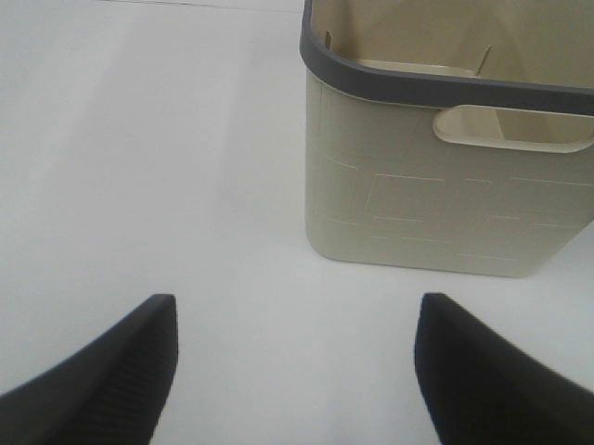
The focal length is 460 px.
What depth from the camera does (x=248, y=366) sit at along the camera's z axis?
1.165 ft

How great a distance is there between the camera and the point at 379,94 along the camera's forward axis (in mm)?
248

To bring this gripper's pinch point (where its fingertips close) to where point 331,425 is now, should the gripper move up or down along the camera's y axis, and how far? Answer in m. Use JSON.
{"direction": "down", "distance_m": 0.125}

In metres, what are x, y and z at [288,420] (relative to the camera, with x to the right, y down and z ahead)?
(-0.006, 0.153, 0.333)

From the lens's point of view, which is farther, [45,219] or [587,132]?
[45,219]

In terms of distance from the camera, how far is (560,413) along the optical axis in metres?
0.07

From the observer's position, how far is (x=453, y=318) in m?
0.10

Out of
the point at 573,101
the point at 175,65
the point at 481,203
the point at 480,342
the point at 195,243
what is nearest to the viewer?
the point at 480,342

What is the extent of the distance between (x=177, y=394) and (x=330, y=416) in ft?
0.37

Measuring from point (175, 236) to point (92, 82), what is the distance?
9.75 inches

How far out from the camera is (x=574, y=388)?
7.6 centimetres

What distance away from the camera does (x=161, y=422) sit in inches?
12.90

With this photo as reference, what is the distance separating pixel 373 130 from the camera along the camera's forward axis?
0.27 meters

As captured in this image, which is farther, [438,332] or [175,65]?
[175,65]

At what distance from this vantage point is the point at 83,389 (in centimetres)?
7.4

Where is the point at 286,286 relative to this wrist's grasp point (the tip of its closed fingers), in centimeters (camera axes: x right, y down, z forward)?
(-1.0, 3.8, 27.9)

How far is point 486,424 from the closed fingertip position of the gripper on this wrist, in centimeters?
5.0

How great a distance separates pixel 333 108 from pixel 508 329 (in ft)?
0.82

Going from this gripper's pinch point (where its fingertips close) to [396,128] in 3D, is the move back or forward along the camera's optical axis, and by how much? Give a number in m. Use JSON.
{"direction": "forward", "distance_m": 0.149}

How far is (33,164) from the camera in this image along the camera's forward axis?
46.4cm

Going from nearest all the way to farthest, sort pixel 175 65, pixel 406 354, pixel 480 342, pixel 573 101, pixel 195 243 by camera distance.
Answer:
pixel 480 342 < pixel 573 101 < pixel 406 354 < pixel 195 243 < pixel 175 65

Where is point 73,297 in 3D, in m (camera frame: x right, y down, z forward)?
(-0.181, 0.074, 0.380)

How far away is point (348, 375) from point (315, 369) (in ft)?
0.08

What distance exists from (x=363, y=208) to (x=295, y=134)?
0.20 m

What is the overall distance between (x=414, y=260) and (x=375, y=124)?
168mm

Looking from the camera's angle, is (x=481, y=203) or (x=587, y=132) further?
(x=481, y=203)

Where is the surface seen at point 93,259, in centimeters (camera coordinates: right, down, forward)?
(-17.6, 4.6, 40.3)
